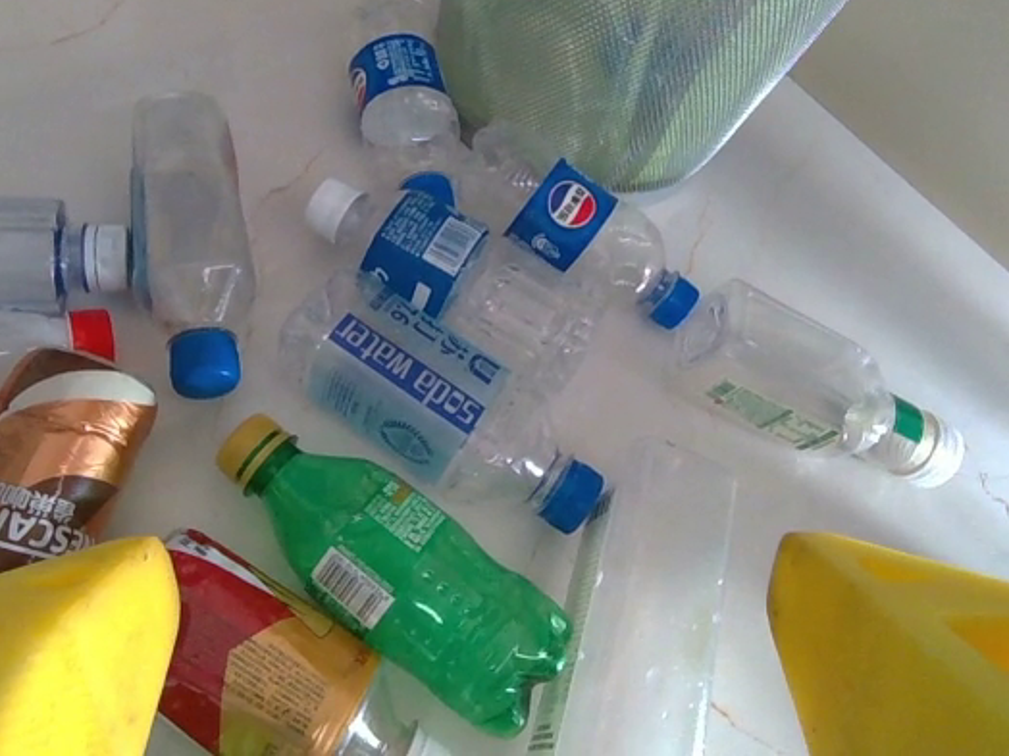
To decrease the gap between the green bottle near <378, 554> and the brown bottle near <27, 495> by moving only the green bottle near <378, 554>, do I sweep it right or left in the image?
left
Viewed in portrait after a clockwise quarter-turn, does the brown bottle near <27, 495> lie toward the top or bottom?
top
